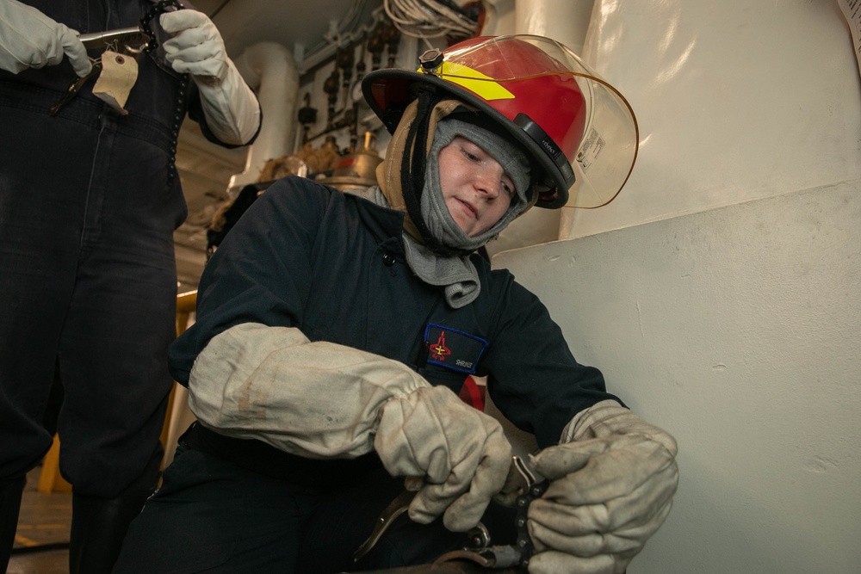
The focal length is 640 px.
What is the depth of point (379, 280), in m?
0.860
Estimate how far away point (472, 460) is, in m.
0.589
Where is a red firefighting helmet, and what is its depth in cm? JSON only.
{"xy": [530, 110], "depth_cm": 86.3}
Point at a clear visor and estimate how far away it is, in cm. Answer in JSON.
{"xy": [601, 109], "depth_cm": 99.5}
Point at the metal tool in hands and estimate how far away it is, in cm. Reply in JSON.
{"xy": [103, 43], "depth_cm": 95.3}
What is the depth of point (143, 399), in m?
0.935
